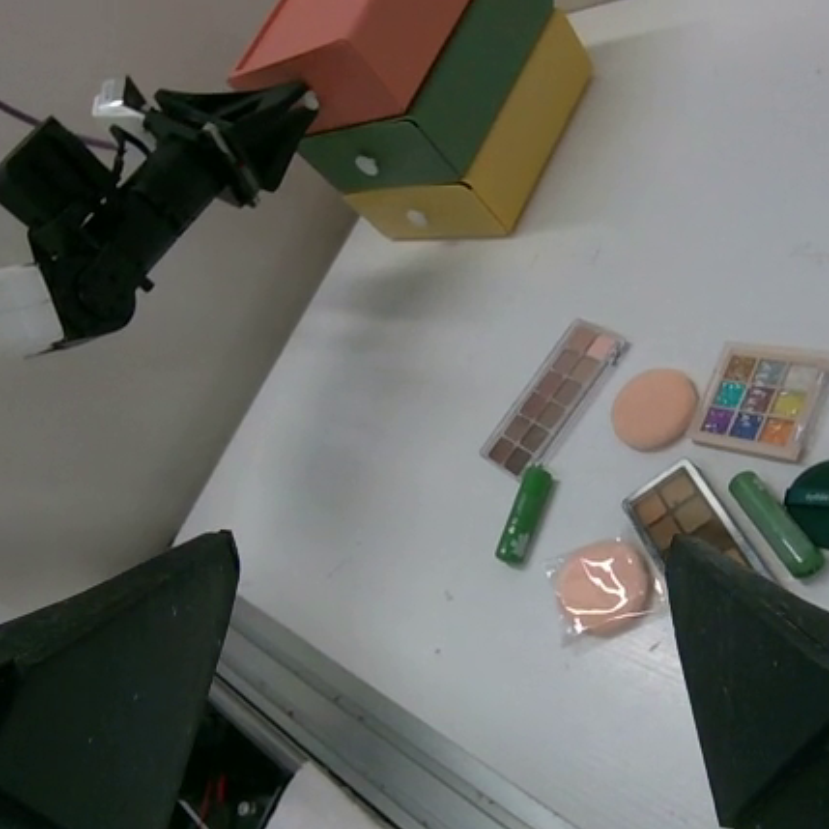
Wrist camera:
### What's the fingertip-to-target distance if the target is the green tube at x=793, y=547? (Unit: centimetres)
31

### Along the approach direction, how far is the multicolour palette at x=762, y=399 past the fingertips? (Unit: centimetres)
24

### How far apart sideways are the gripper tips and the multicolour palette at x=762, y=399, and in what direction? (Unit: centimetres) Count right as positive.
18

